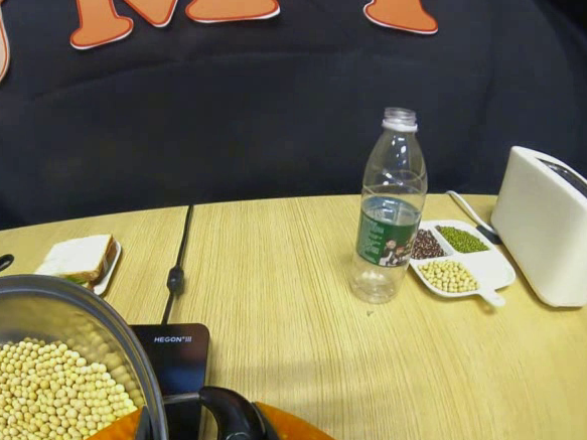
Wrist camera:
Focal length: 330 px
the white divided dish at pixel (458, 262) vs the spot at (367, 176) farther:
white divided dish at pixel (458, 262)
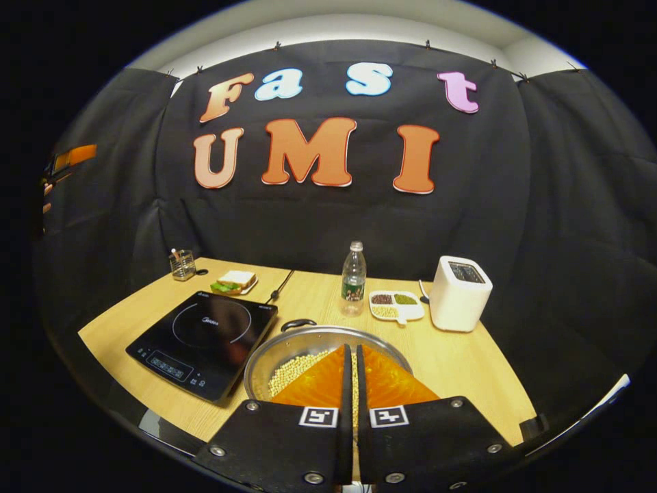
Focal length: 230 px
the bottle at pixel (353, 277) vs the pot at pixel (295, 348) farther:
bottle
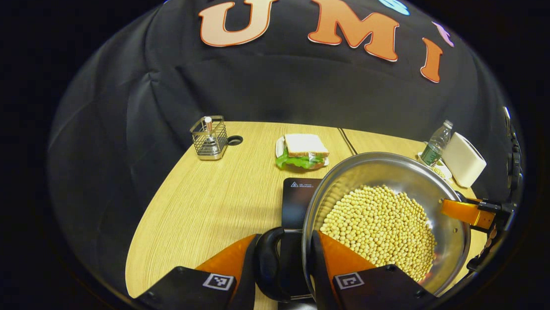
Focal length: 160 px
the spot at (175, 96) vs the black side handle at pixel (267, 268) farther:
spot at (175, 96)
